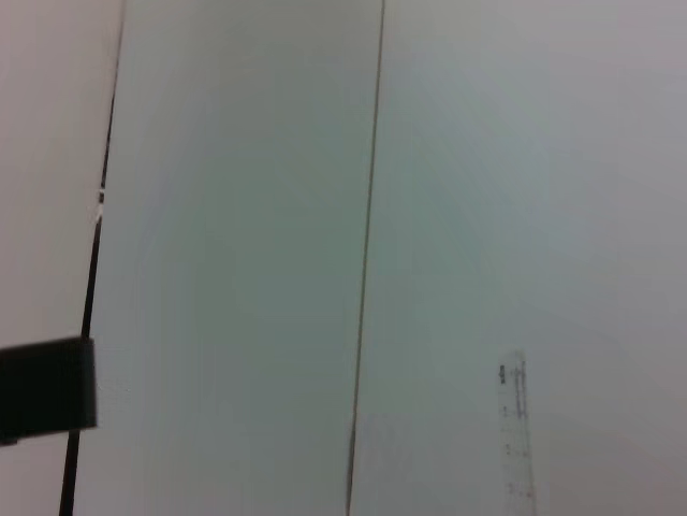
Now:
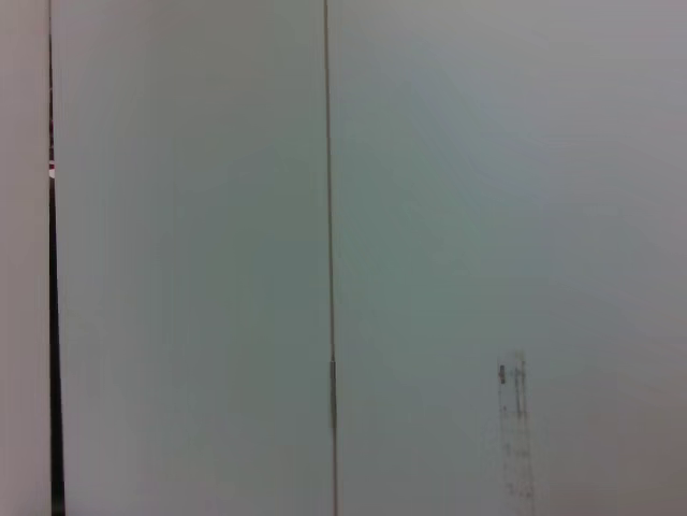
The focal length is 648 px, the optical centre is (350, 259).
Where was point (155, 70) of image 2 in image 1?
[210, 139]
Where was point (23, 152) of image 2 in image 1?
[75, 201]
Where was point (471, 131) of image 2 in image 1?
[505, 225]
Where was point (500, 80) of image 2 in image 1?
[535, 181]
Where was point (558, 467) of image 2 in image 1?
out of view
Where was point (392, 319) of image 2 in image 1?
[415, 397]
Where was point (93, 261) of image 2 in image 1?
[129, 311]
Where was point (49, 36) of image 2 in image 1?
[114, 97]
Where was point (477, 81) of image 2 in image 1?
[513, 179]
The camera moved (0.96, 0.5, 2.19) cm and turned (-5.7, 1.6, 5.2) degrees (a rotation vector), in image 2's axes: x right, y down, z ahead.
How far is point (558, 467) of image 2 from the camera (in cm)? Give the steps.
In image 1: out of view, so can't triangulate
Depth ≈ 34.4 cm
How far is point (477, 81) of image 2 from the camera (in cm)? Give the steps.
In image 1: (513, 179)
Lens distortion: small
Without the rotation = (513, 179) rotated by (5.7, -1.6, -5.2) degrees = (486, 99)
Disparity in y = 99 − 81 = 18 px
Pixels from centre = 99 − 259 = -160 px
Depth = (focal length × move down − pixels from centre × move ahead) / disparity = (648 × 0.5 − (-160) × 2.19) / 18 = (324 − (-350.4)) / 18 = 674.4 / 18 = 37.5 cm
